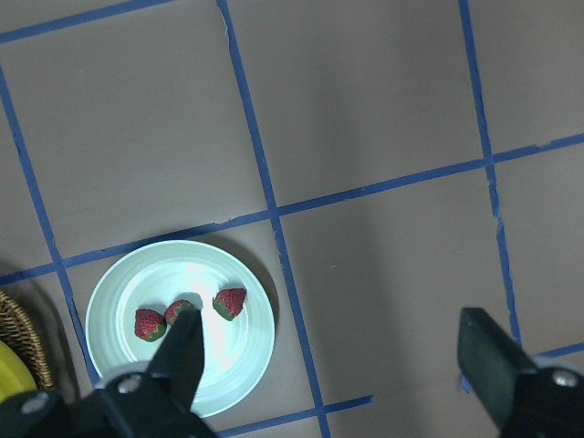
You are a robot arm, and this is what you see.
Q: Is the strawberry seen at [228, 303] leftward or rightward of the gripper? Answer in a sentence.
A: I'm going with left.
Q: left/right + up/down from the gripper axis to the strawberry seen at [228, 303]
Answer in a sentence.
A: It's 0.090 m left and 0.106 m down.
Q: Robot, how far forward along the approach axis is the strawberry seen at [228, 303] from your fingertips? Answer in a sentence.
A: The strawberry seen at [228, 303] is 0.263 m ahead.
